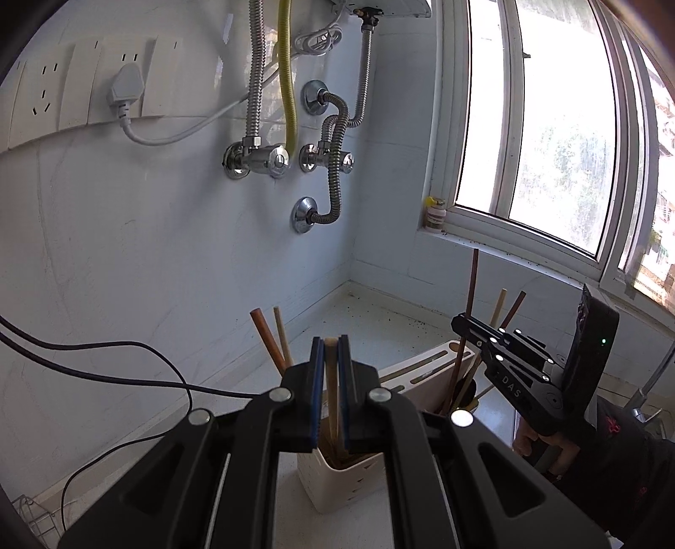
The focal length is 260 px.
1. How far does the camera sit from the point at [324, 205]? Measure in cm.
48.6 cm
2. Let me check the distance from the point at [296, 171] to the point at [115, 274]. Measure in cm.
30.5 cm
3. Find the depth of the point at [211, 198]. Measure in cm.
27.4 cm
